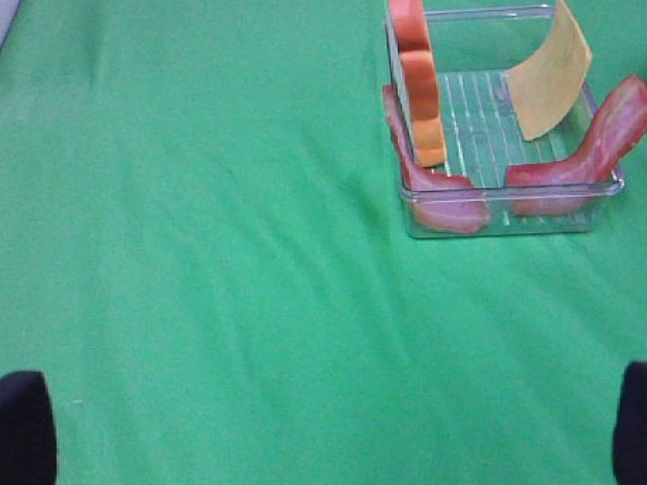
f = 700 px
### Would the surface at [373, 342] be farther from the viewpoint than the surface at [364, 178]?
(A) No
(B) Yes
(A)

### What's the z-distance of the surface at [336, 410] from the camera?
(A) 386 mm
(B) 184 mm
(A)

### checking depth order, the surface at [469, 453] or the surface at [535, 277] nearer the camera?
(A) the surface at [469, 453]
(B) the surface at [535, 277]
(A)

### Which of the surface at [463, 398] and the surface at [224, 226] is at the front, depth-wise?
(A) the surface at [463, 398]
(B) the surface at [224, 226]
(A)

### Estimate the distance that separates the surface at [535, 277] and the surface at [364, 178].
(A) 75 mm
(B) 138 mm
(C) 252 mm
(B)

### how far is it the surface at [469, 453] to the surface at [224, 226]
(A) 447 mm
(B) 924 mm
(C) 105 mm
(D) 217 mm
(D)

